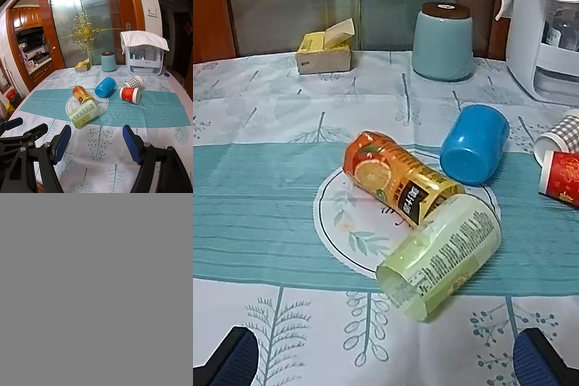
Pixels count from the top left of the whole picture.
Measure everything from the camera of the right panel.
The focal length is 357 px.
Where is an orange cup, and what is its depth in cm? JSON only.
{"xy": [401, 186], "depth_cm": 33.0}
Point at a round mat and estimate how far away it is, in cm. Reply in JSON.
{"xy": [352, 232], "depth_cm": 35.7}
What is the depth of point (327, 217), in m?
0.371
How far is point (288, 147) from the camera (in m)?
0.454
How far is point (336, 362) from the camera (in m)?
0.269
